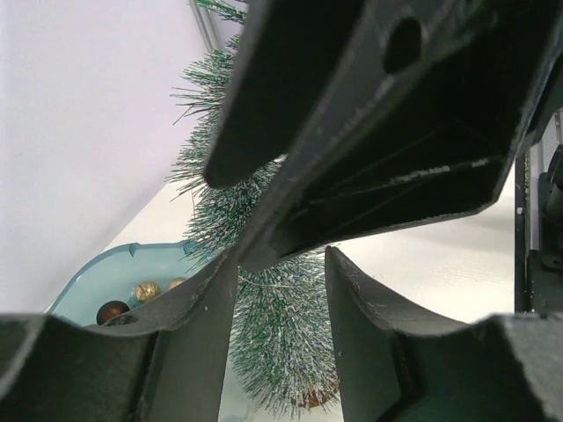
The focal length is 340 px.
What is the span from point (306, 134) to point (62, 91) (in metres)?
0.68

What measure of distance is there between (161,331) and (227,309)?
6.6 cm

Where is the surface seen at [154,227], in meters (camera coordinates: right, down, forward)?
(-0.268, 0.028, 0.705)

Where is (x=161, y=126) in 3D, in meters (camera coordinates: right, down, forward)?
(-0.288, -0.204, 0.800)

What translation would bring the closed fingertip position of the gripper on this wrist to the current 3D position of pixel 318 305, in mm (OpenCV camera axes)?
(32, 63, 154)

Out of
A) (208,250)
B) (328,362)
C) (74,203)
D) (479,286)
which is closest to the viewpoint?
(208,250)

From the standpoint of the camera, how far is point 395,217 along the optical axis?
107 mm

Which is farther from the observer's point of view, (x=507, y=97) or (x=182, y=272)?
(x=182, y=272)

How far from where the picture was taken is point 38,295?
2.008 feet

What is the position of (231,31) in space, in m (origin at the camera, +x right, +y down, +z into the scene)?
(-0.133, -0.461, 0.863)

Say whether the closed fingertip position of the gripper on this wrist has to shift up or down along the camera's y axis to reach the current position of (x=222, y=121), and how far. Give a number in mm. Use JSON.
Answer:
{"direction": "up", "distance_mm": 49}

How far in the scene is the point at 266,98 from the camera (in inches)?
4.59

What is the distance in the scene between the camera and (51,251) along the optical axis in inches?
24.44

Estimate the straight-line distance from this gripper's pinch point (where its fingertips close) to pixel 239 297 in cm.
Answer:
14.8

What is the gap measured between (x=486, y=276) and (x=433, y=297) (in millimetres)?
80

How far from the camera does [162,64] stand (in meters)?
0.77

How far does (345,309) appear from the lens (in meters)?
0.10

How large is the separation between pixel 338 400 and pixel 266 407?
82 millimetres

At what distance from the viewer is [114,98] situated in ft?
2.25

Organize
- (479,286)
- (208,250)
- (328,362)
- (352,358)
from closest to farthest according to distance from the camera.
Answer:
(352,358) < (208,250) < (328,362) < (479,286)

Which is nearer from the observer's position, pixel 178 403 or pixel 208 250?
pixel 178 403

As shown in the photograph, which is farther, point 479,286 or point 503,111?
point 479,286

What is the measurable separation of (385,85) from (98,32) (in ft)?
2.45

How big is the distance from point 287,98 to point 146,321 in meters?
0.08

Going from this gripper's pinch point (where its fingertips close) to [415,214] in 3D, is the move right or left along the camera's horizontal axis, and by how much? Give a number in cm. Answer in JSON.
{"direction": "right", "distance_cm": 4.2}

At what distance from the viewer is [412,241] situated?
0.53 m

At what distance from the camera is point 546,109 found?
92 mm
